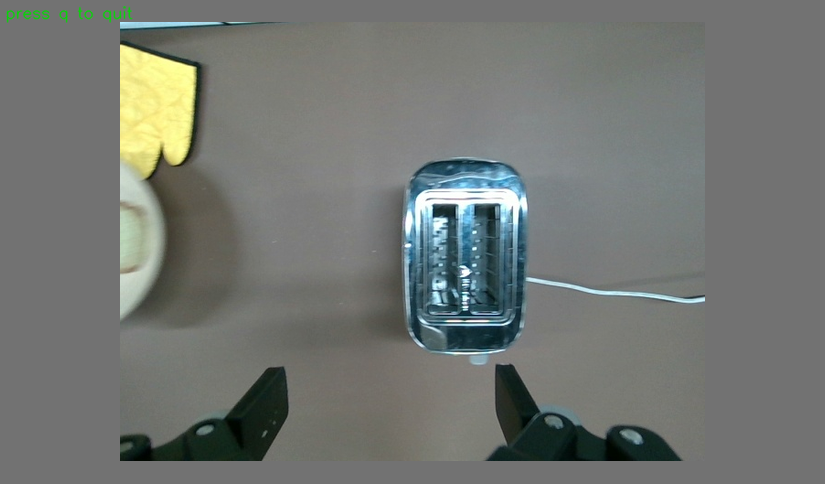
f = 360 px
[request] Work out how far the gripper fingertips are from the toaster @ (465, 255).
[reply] 0.294 m.
